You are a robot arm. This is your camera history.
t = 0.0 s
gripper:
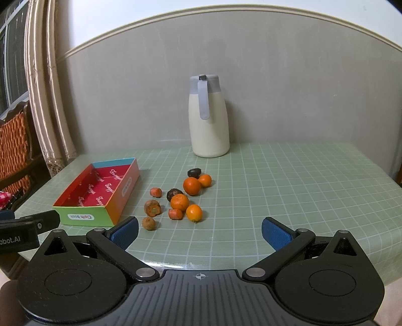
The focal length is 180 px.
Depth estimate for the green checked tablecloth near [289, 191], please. 407 millimeters
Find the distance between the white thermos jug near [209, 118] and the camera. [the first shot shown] 500 millimeters
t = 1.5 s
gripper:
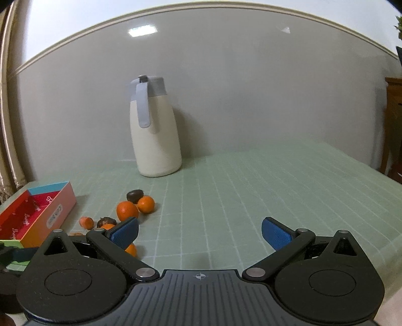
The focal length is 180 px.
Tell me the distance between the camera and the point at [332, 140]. 633 millimeters
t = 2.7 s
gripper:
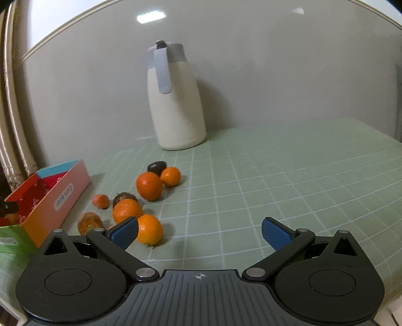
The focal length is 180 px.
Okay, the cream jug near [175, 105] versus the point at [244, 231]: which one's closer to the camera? the point at [244, 231]
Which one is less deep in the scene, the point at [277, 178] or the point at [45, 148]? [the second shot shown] the point at [277, 178]
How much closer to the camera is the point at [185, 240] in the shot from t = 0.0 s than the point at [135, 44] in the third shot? 137 millimeters
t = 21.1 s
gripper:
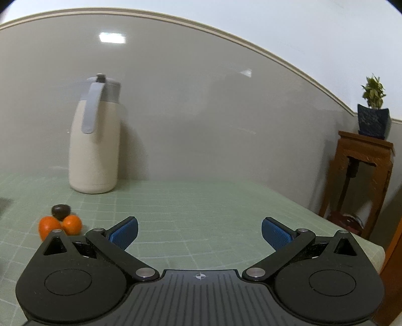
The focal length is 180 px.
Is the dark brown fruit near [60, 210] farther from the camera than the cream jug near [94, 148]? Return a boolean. false
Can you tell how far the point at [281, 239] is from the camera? 97 millimeters
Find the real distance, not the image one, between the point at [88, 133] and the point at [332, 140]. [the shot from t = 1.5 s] 953 millimeters
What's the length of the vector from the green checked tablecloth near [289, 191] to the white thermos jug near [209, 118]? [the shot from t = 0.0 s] 282 millimeters
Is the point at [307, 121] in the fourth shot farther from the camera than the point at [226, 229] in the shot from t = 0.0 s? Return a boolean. true
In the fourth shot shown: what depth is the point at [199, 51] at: 523 millimeters
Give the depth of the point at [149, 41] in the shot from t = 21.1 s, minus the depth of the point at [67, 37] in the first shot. -120 millimeters
